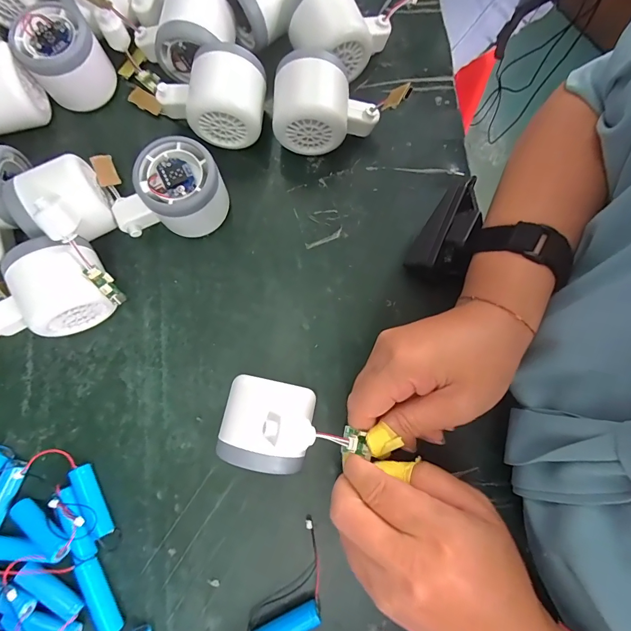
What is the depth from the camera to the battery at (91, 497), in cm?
26.8
